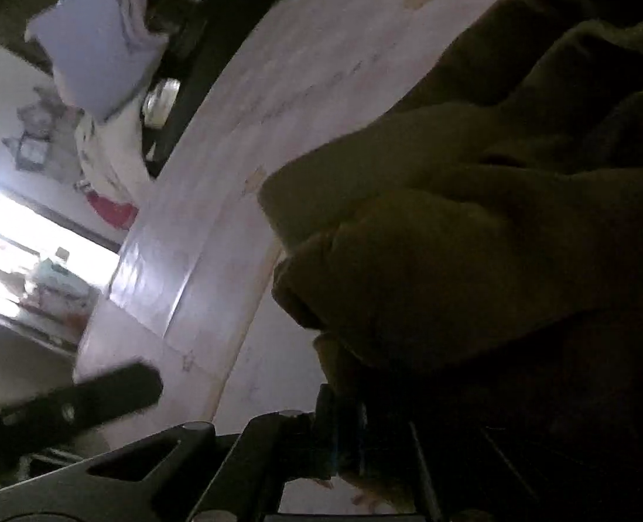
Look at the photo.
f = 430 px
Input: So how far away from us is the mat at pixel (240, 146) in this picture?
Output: 42.6 centimeters
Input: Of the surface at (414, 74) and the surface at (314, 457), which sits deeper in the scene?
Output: the surface at (414, 74)
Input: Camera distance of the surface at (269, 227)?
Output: 31.8 centimeters
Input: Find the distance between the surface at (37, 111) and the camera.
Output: 204.8 centimeters
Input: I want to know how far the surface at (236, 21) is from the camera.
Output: 56.4 centimeters
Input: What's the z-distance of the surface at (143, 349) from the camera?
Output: 38.4 centimeters
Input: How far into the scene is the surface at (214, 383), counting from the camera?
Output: 28.3 centimeters
